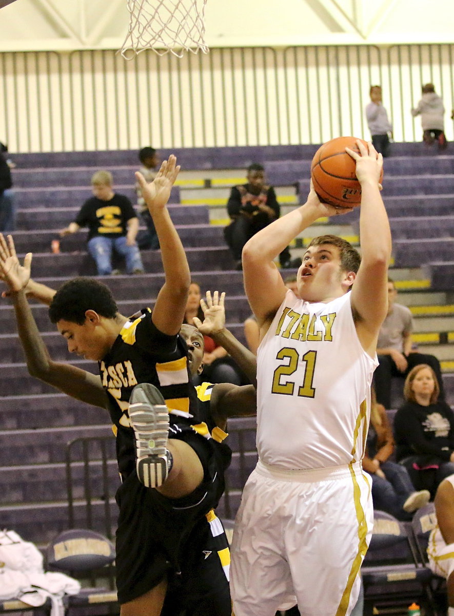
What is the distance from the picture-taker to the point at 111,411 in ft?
24.4

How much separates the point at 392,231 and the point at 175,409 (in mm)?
15192

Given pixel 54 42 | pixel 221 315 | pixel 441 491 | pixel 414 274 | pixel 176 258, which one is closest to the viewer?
pixel 176 258

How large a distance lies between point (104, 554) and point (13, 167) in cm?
1158

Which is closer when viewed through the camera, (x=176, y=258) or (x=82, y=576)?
(x=176, y=258)

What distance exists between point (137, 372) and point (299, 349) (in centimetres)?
68

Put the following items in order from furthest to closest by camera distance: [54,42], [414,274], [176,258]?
[54,42], [414,274], [176,258]

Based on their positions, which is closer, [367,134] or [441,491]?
[441,491]

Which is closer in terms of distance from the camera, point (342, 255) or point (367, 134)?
point (342, 255)

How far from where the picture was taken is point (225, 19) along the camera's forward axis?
2908 cm

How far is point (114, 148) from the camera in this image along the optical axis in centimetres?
2906

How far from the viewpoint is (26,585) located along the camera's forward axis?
1170cm

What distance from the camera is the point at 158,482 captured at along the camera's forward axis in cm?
633

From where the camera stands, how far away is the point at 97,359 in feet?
23.9

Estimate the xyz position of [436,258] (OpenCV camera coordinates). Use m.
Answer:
(2.65, -0.62, 21.23)

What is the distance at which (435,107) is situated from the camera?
27172 mm

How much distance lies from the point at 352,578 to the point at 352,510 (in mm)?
270

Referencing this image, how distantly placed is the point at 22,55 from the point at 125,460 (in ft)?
73.2

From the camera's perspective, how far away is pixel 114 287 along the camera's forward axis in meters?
18.9

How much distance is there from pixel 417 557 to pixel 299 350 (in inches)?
245

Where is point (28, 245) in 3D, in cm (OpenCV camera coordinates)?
(-245, -78, 2083)

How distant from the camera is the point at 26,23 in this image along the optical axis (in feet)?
93.7

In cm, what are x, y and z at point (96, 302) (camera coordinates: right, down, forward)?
(-55, -2, 709)
